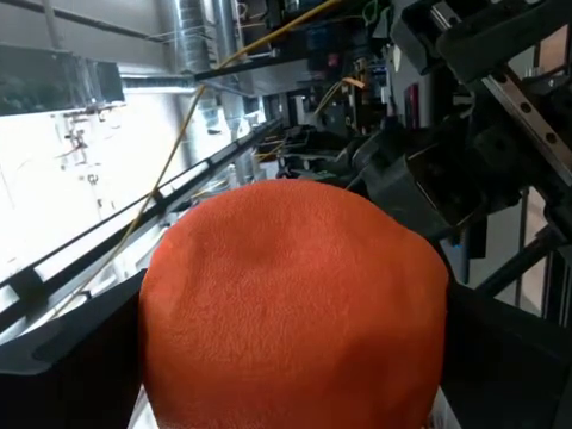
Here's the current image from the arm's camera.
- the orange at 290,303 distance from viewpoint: 3 inches
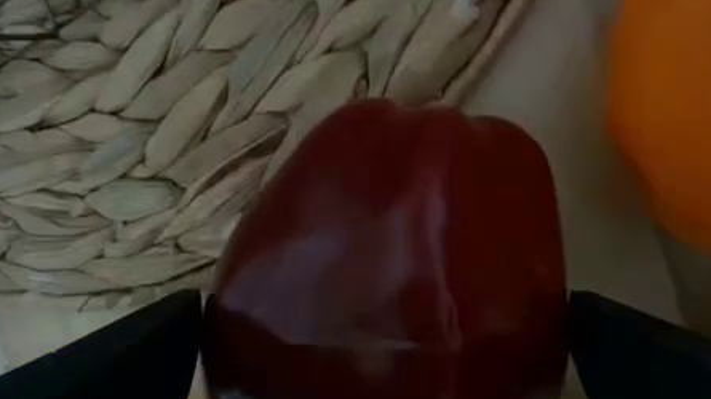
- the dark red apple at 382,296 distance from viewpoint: 3 inches
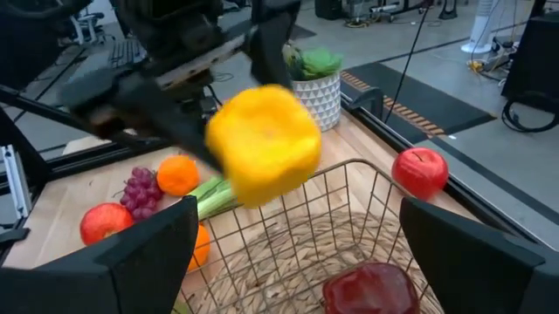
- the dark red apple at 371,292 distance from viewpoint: 11 inches
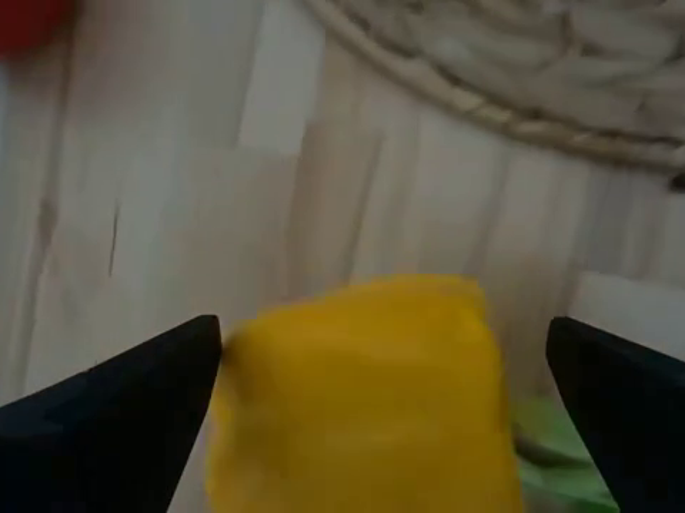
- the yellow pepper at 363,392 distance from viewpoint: 3 inches
